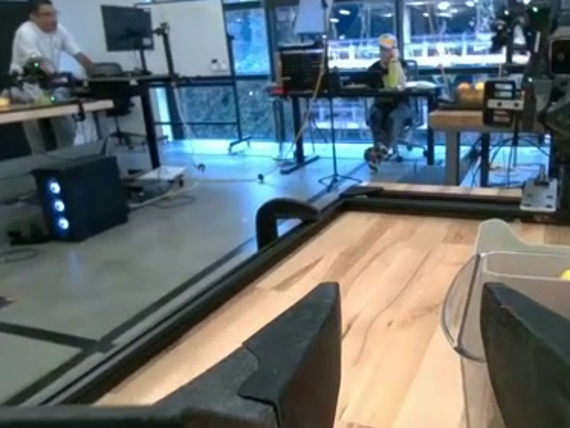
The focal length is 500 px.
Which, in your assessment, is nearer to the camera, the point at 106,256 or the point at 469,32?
the point at 106,256

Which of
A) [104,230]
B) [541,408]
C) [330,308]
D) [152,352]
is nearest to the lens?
[541,408]

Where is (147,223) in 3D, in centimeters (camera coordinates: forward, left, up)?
(379.3, 97.4, -7.4)

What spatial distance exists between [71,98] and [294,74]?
1.661 metres

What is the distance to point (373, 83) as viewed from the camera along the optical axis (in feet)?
12.850

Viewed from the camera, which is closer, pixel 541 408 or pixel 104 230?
pixel 541 408

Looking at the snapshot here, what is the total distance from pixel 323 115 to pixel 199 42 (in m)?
1.371

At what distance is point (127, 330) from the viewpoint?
2317mm

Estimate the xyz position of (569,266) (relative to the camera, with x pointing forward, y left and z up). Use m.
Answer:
(0.460, -0.286, -0.053)

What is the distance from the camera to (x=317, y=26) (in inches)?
172.44

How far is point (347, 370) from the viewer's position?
15.93 inches

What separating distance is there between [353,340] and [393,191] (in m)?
0.460

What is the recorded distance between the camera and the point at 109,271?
9.908 ft

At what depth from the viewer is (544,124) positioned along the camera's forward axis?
482 mm

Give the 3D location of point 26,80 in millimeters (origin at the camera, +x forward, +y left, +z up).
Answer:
(3601, 1688, 887)

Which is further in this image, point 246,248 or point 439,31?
point 439,31

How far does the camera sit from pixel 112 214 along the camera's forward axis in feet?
12.175

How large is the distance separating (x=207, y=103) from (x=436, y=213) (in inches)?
184.16

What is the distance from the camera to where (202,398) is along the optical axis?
0.062 meters

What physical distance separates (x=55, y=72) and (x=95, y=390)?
12.483 ft

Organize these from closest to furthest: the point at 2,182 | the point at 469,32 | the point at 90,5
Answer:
the point at 2,182, the point at 469,32, the point at 90,5

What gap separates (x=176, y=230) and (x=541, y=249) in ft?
10.746

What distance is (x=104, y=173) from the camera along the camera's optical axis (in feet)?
11.906
